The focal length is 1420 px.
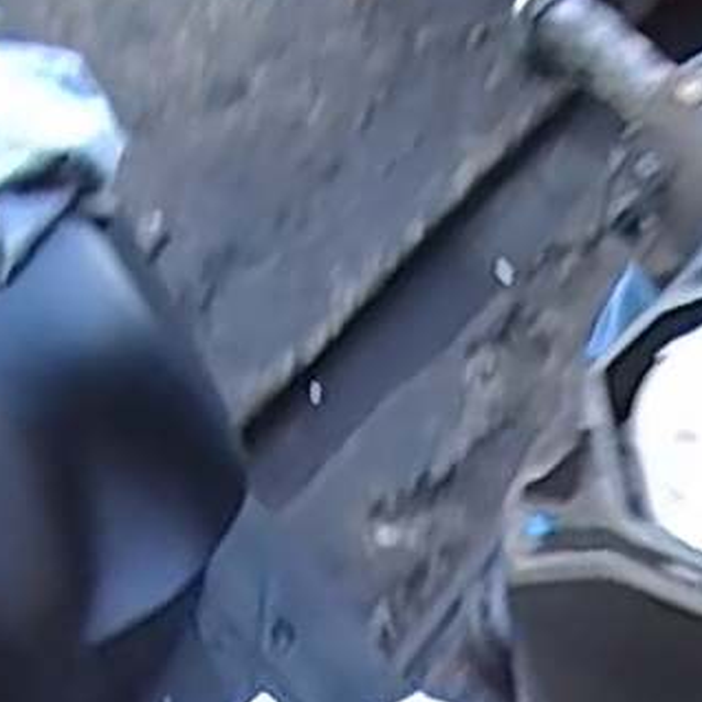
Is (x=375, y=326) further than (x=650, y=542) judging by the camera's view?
Yes

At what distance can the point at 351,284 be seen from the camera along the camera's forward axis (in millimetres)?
1673

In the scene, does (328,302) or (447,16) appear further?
(447,16)

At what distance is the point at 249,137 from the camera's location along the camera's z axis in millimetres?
1790

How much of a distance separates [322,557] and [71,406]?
76.9 cm

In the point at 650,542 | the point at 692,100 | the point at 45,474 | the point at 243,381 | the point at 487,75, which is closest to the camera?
the point at 650,542

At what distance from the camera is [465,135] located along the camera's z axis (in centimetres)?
186.9

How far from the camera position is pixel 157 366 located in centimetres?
75.5

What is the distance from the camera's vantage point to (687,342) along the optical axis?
466mm

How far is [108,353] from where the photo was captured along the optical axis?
29.21 inches

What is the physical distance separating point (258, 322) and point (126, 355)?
0.861m

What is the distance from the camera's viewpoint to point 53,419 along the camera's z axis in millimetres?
745

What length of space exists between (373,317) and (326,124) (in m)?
0.294

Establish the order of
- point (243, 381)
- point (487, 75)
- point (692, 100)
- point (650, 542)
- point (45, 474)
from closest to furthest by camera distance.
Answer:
1. point (650, 542)
2. point (692, 100)
3. point (45, 474)
4. point (243, 381)
5. point (487, 75)

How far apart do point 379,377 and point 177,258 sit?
0.270 m

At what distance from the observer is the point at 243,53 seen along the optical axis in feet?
6.179

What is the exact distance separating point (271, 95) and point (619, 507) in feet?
4.808

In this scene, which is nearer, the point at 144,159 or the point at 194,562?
the point at 194,562

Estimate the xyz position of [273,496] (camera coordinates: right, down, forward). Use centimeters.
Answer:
(-8.2, 15.0, 151.0)

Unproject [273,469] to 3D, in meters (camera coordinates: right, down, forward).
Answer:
(-0.084, 0.125, 1.531)

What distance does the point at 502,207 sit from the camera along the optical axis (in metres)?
1.846

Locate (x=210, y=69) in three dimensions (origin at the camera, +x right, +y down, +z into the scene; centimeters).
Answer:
(-18.5, -37.3, 184.9)

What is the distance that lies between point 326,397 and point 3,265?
2.986 ft
